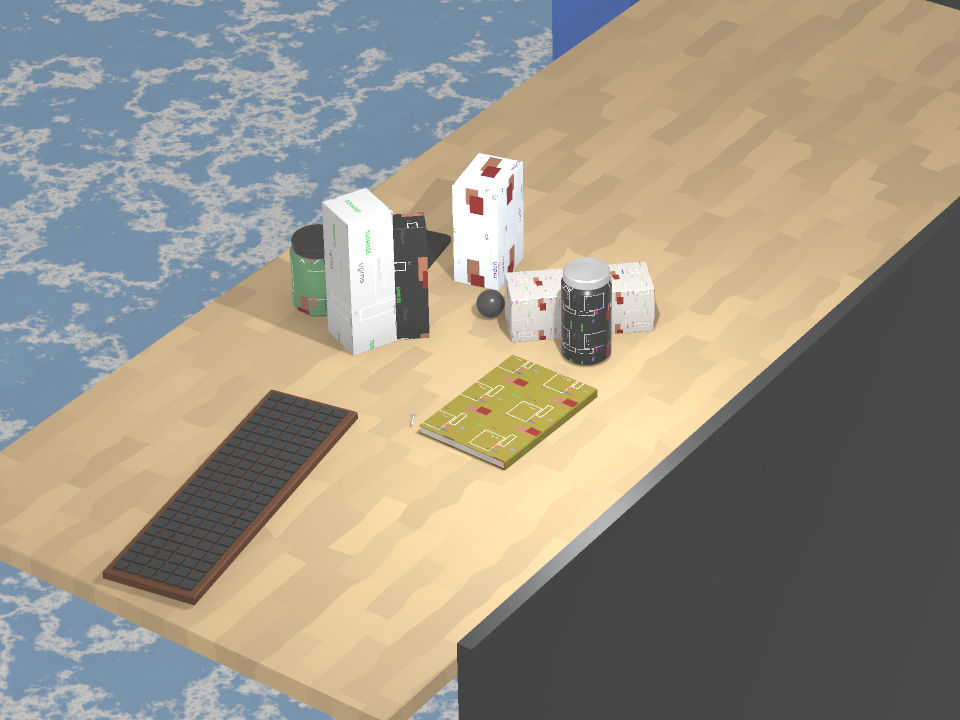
What's the camera's distance to the jar at column 586, row 311? Answer in feet. Number only.
13.9
Say the depth of the book at column 508, row 412. Answer in feet. Number only.
13.8
Distance from camera to the box at column 411, row 276: does it exceed 9ft? (yes/no)
yes
farther from camera: the surface at column 302, row 218 or the surface at column 681, row 69?
surface at column 302, row 218
